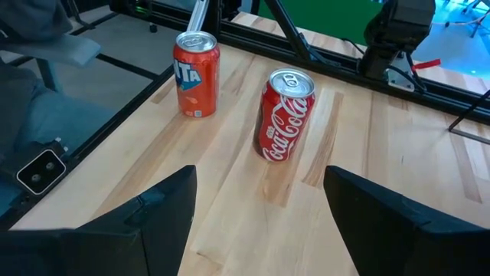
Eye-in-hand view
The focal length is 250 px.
- Looking at this photo, what's the depth of the Coca-Cola can at (285, 115)? Measure in mm.
= 292
- Are the gripper fingertips closer than 100 mm to the orange Fanta can at (194, 74)?
= Nope.
- how far left-right is the Coca-Cola can at (285, 115) relative to the hand
Measure in mm. Positive means right.
= 38
